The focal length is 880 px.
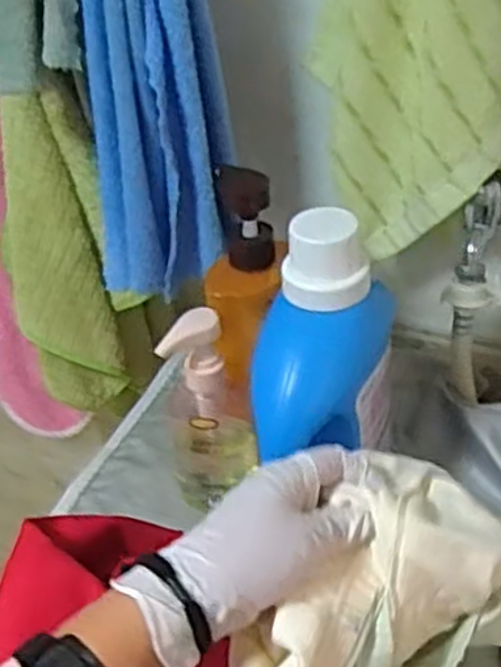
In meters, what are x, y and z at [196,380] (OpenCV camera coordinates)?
(-0.042, 0.037, 0.674)

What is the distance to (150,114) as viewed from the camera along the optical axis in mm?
672

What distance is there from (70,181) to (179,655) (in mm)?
517

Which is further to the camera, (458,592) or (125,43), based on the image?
(125,43)

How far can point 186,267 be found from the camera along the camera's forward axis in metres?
0.754

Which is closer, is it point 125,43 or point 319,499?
point 319,499

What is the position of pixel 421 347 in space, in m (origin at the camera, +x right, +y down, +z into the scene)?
(0.174, 0.016, 0.901)

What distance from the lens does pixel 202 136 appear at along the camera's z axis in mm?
699

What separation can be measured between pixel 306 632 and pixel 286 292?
0.264 metres

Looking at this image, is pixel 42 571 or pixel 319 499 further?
pixel 42 571

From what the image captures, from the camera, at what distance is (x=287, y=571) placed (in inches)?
16.46

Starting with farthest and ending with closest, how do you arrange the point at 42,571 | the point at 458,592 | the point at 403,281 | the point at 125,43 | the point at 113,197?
the point at 403,281 > the point at 113,197 > the point at 125,43 > the point at 42,571 > the point at 458,592

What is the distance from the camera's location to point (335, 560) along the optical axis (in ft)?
1.455

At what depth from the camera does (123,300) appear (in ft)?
2.908

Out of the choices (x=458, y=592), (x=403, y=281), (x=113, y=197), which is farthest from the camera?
(x=403, y=281)

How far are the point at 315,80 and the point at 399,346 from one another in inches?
11.19

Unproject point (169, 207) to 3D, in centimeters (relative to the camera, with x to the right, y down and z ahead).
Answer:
(-6.5, -10.0, 71.3)

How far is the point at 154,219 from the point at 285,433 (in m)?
0.221

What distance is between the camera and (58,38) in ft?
2.153

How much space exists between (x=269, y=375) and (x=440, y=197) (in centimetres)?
21.5

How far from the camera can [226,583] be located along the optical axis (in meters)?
0.399

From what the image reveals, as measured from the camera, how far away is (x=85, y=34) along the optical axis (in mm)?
656

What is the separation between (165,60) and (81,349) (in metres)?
0.314
